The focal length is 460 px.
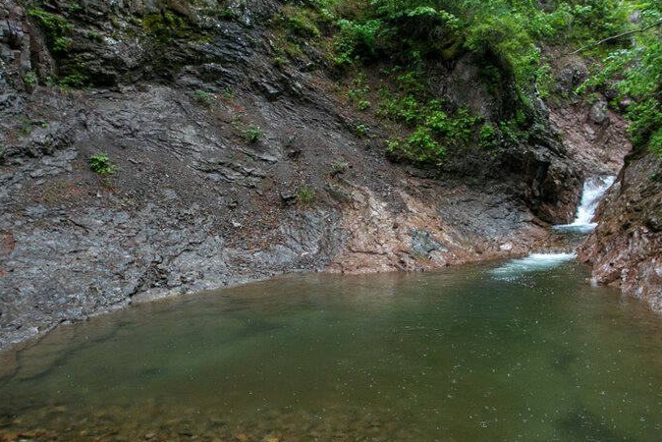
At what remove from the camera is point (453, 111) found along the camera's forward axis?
1497 cm

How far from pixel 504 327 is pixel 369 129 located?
9.52 metres

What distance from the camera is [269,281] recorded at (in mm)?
9414

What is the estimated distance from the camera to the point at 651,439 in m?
3.20

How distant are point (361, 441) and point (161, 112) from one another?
34.1 ft

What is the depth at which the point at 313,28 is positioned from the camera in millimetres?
15063

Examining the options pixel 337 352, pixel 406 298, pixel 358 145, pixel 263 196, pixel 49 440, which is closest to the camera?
pixel 49 440

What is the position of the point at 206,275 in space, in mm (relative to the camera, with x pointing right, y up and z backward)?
(-2350, -1038, -9093)

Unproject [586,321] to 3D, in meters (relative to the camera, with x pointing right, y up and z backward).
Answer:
(3.53, -1.37, -6.06)

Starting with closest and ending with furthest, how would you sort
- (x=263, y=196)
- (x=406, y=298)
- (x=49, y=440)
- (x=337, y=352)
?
(x=49, y=440)
(x=337, y=352)
(x=406, y=298)
(x=263, y=196)

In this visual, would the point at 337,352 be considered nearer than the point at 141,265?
Yes

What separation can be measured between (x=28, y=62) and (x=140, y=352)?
26.3 ft

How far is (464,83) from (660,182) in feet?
25.0

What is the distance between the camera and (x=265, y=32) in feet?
47.0

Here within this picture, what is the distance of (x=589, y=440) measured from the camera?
326cm

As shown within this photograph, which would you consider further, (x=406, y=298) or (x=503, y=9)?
(x=503, y=9)

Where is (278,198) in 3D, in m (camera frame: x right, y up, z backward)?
(-1.25, 0.57, -11.55)

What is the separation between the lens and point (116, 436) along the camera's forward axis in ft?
11.8

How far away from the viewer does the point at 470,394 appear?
411cm

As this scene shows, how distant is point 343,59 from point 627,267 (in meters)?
10.7

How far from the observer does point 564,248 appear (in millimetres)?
12241

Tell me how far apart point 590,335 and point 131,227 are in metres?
8.08

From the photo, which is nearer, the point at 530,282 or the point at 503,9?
the point at 530,282
